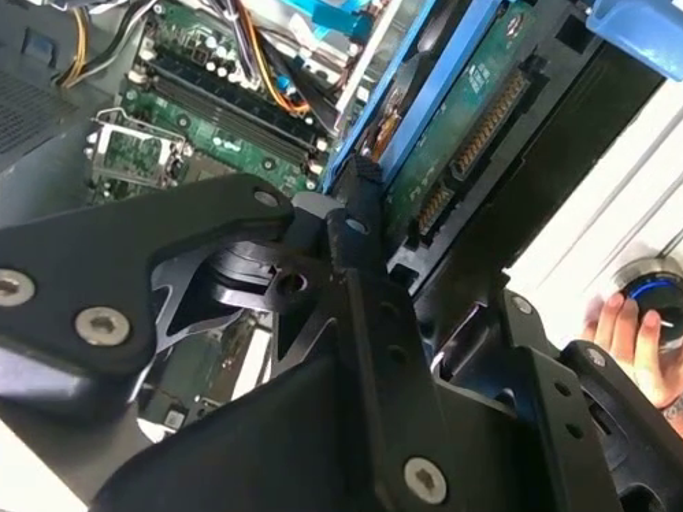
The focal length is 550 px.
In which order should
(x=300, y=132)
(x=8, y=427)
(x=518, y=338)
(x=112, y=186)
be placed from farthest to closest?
(x=112, y=186) > (x=300, y=132) > (x=518, y=338) > (x=8, y=427)

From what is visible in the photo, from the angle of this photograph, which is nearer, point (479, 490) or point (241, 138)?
point (479, 490)

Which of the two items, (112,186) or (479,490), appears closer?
(479,490)

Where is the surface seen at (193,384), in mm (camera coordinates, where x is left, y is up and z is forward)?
(120, -104, 452)

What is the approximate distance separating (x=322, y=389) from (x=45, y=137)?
1.174 ft

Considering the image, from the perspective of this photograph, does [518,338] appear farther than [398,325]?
Yes

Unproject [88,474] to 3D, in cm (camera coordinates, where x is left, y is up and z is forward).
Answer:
(2.8, -2.4, 6.3)

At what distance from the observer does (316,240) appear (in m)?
0.12

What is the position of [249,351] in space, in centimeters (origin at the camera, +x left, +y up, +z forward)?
(8.5, -8.9, 51.9)

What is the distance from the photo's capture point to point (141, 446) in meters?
0.07

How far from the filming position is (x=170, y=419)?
0.41 meters

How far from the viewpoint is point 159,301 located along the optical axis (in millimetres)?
96

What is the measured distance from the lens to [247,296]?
11.0 centimetres

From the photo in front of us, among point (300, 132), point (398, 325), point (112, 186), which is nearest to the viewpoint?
point (398, 325)

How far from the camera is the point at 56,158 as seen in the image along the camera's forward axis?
388 mm

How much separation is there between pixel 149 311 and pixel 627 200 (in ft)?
1.56

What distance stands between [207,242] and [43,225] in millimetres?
25

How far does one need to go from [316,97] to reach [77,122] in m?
0.18

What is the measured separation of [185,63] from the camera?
16.18 inches

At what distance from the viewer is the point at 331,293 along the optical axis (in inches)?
3.93

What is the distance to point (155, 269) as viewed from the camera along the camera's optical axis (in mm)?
85

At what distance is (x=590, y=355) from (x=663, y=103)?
38.6 cm

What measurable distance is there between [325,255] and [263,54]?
0.924ft
